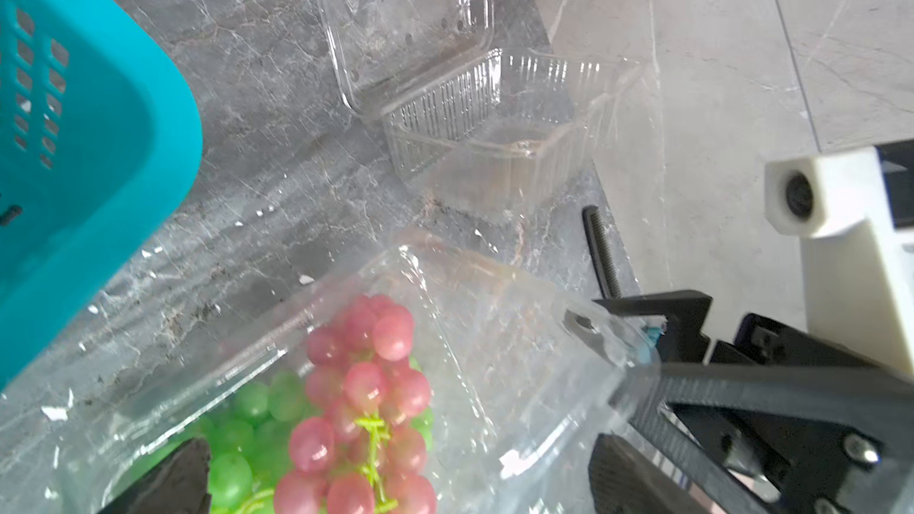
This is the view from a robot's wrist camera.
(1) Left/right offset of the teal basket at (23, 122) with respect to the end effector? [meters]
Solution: It comes to 0.147 meters left.
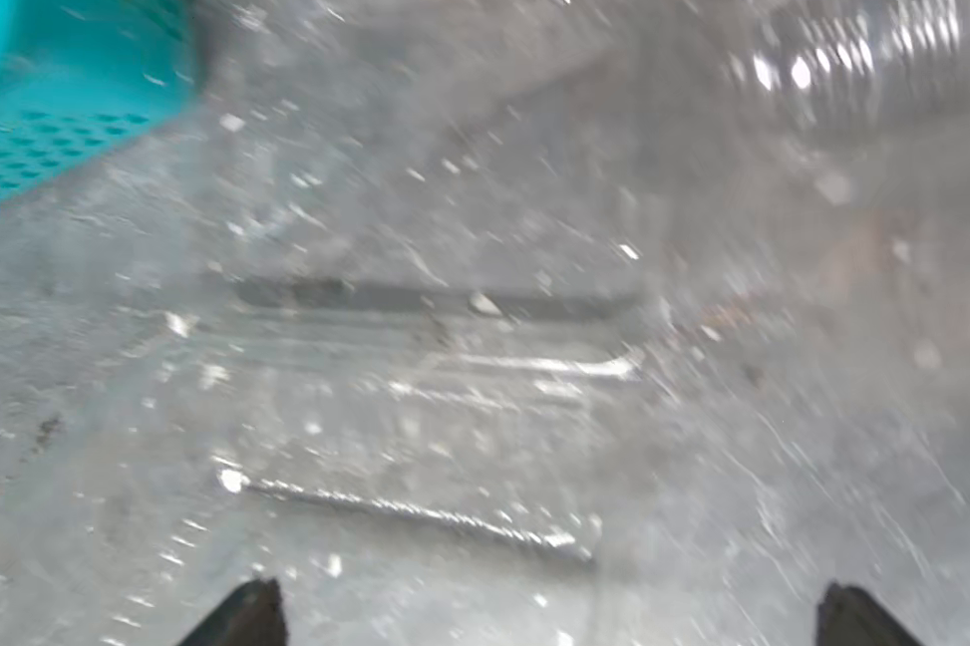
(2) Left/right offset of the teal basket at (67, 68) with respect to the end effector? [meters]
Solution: It comes to 0.139 meters left.
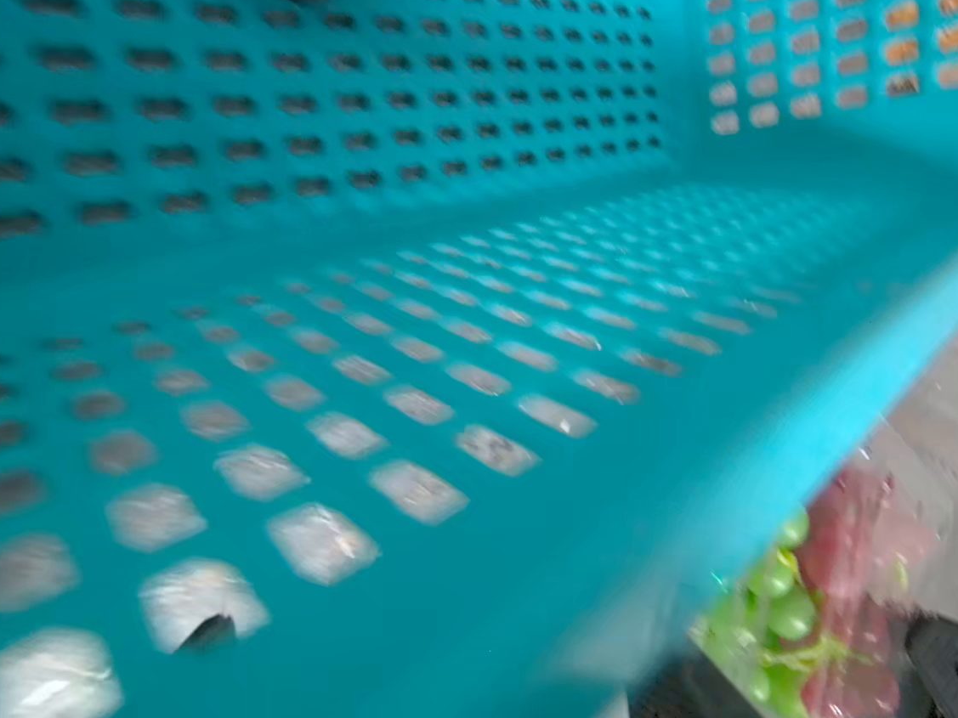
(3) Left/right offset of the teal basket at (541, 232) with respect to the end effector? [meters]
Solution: It comes to 0.032 meters right.
